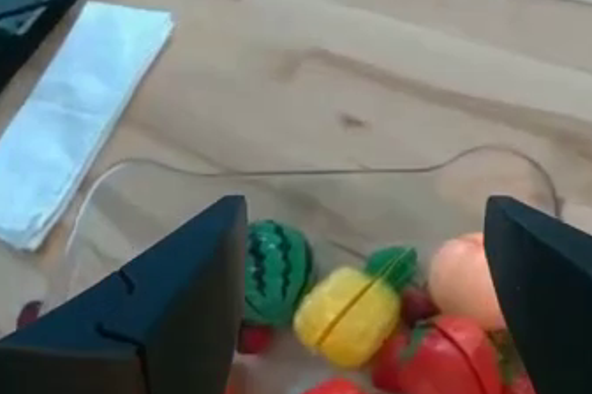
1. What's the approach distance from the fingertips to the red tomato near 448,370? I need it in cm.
That'd be 11 cm.
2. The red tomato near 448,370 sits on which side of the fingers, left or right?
Right, no doubt.
